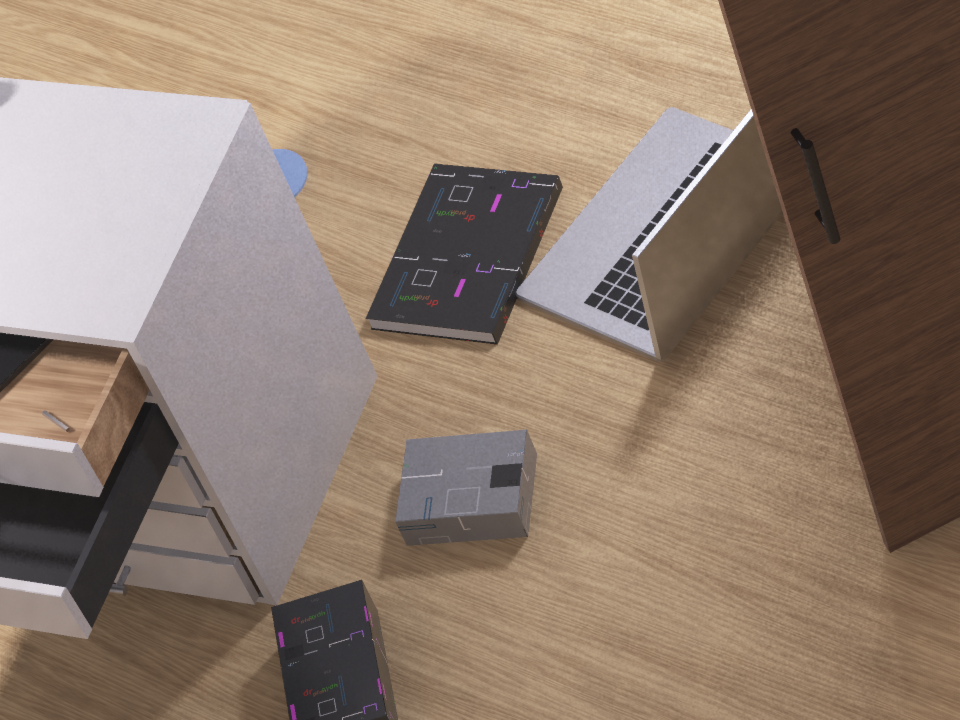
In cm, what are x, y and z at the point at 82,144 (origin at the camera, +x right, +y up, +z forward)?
(-41.7, 22.6, 367.3)

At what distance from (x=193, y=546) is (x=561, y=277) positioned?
1.812 feet

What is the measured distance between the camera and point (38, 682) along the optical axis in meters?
3.85

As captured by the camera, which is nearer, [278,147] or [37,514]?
[37,514]

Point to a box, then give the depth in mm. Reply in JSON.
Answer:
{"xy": [466, 488], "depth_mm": 3801}

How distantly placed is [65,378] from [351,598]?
396 mm

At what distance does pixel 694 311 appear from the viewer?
3.90m

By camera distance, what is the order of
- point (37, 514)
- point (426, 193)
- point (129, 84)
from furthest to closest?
point (129, 84), point (426, 193), point (37, 514)

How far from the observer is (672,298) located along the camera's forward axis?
384.5 cm

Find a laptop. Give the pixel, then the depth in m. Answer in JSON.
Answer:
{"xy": [676, 248], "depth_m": 3.800}

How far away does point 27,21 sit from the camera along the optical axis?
4.53 m

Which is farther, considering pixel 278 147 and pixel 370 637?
pixel 278 147

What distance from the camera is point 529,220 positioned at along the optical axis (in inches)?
159.61

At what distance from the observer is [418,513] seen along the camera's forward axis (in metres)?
3.80

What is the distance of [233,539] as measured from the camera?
374.1 cm

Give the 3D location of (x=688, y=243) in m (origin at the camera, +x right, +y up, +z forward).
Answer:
(0.227, 0.127, 3.819)

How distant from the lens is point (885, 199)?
328.0 cm

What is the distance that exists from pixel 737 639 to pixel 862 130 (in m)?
0.67

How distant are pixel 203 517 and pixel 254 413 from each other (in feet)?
0.41
